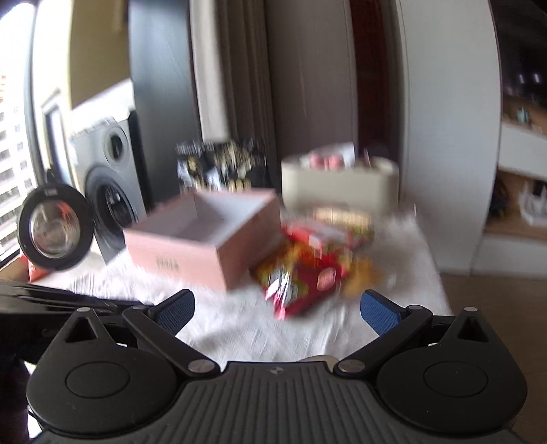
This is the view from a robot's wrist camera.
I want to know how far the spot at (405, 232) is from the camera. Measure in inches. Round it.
Roughly 17 in.
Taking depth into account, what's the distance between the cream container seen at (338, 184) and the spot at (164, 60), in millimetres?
642 mm or so.
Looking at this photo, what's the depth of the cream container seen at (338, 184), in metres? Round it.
About 0.46 m.
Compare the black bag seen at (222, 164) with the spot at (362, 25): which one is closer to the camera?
Going with the black bag seen at (222, 164).
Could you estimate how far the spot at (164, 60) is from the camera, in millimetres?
Approximately 591 mm.
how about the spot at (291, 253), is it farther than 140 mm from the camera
Yes.
